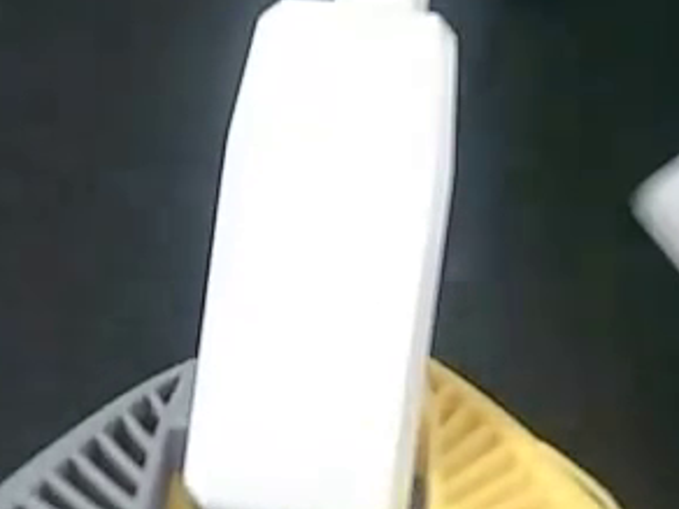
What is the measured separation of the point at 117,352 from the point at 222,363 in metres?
0.10

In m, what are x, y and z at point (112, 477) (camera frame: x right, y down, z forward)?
(-0.023, 0.023, 0.107)

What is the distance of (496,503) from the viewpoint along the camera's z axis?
0.336ft

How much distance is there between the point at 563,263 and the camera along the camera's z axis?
0.19 meters

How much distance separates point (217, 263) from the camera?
11.1cm

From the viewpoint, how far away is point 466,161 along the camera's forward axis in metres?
0.20

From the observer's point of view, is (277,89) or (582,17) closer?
(277,89)

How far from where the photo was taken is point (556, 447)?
19.1 cm

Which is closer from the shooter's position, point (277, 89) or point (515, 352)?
point (277, 89)

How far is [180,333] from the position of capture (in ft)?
0.67

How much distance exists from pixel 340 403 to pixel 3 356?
127 mm

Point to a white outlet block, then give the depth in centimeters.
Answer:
(324, 270), 10.8 centimeters

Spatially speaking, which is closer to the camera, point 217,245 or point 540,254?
point 217,245

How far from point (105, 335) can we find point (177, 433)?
10.0 cm

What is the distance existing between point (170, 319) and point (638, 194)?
9.0cm

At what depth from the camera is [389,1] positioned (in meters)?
0.12

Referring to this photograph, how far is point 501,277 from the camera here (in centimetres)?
19.4

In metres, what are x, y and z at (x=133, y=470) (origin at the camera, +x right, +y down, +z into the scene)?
(-0.021, 0.022, 0.105)
